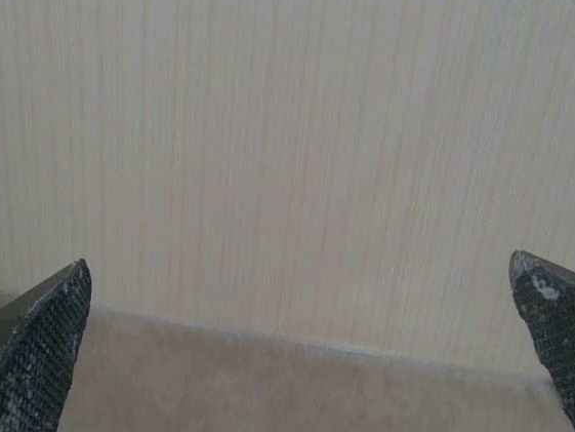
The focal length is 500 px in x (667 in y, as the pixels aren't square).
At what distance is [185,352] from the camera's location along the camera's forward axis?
82.2cm

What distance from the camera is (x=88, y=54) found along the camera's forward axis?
0.756 meters

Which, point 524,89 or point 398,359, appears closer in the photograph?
point 524,89

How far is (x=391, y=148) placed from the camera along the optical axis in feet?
2.594

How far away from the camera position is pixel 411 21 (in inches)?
28.47

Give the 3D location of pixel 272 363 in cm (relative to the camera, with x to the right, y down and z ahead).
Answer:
(-2.7, 18.8, 83.5)

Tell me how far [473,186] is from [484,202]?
30 millimetres

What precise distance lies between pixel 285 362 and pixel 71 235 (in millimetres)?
412

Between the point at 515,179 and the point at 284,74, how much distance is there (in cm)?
37.7

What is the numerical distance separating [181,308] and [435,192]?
46.4 centimetres

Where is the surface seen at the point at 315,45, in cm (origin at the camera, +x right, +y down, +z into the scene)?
(3.9, -18.4, 74.3)

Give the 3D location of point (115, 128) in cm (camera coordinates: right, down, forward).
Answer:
(-27.7, -10.4, 79.4)

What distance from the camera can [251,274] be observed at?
0.881 meters

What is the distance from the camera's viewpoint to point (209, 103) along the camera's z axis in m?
0.779

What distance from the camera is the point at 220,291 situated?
89.4 centimetres

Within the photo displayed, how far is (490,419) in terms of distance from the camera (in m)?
0.813

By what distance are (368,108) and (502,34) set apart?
19.4cm

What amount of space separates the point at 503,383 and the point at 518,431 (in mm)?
110

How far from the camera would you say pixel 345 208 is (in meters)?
0.832

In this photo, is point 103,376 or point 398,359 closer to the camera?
point 103,376
